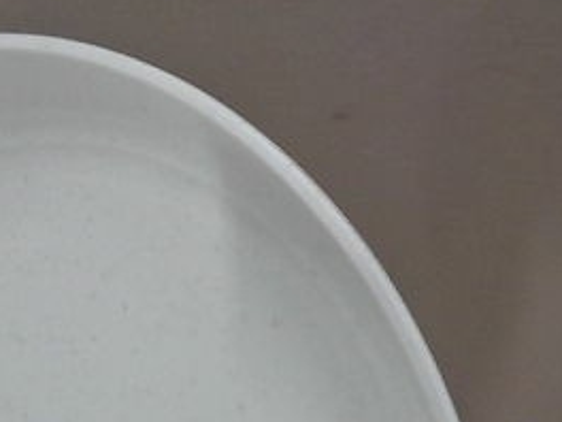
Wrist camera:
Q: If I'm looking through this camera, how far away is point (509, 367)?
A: Point (509, 367) sits about 271 mm away.
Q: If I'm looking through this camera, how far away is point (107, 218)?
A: Point (107, 218) sits about 202 mm away.
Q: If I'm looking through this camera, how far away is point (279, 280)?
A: Point (279, 280) sits about 186 mm away.
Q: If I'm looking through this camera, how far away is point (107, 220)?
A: Point (107, 220) sits about 202 mm away.
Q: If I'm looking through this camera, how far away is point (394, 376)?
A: Point (394, 376) sits about 178 mm away.
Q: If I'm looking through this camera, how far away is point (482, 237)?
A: Point (482, 237) sits about 272 mm away.
